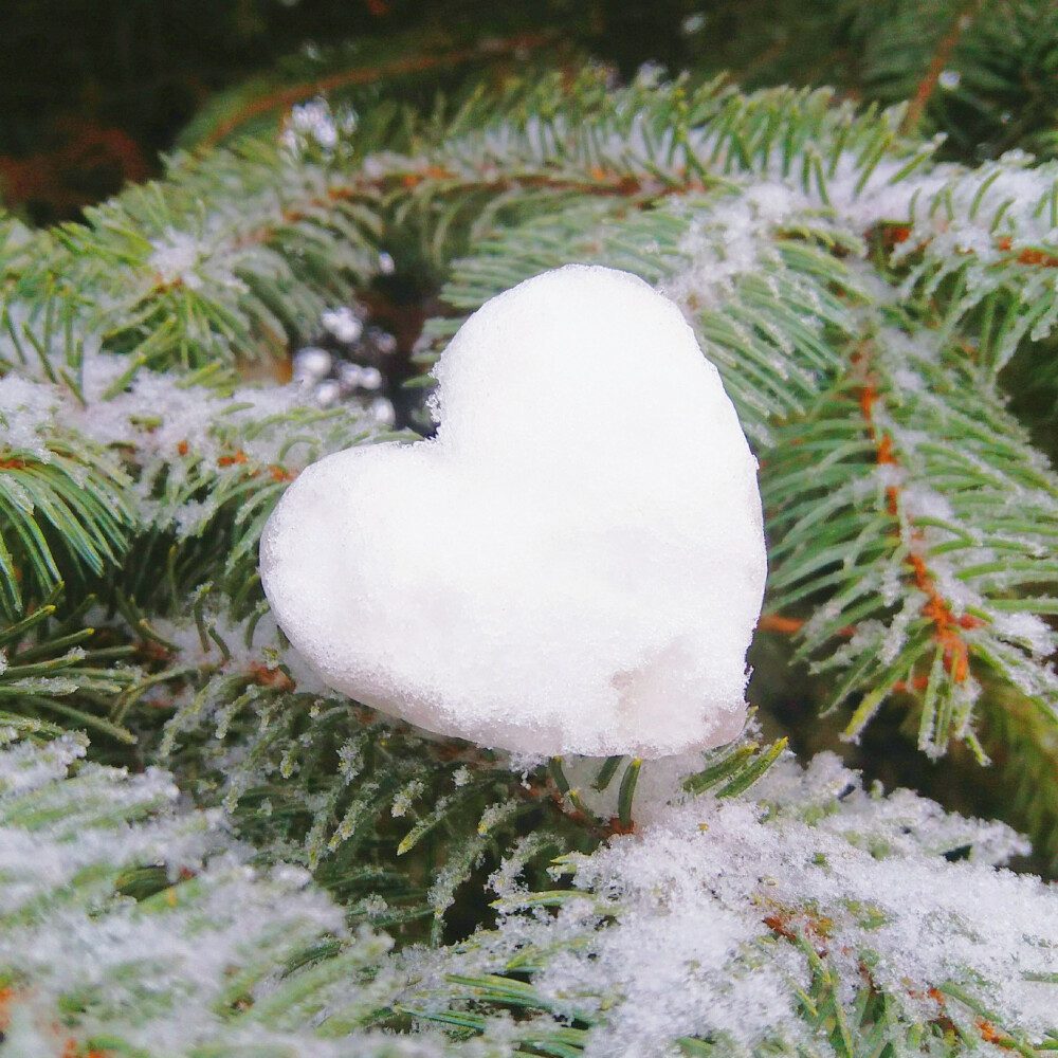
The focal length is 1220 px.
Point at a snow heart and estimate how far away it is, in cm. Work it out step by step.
Pixel: (541, 535)
Endpoints: (338, 688), (723, 396)
Apparent size = sqrt((723 - 338)^2 + (688 - 396)^2) = 483 px
Physical size ≈ 7.6 cm
Depth = focal length * physical size / apparent size = 1220 * 7.6 / 483 = 19.2 cm
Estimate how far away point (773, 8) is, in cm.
33.5
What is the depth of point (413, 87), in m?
0.340
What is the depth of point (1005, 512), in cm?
22.8
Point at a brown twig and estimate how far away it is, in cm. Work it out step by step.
Pixel: (364, 78)
Endpoints: (199, 145), (548, 34)
Apparent size = sqrt((548 - 199)^2 + (145 - 34)^2) = 366 px
Physical size ≈ 9.9 cm
Depth = focal length * physical size / apparent size = 1220 * 9.9 / 366 = 33.0 cm
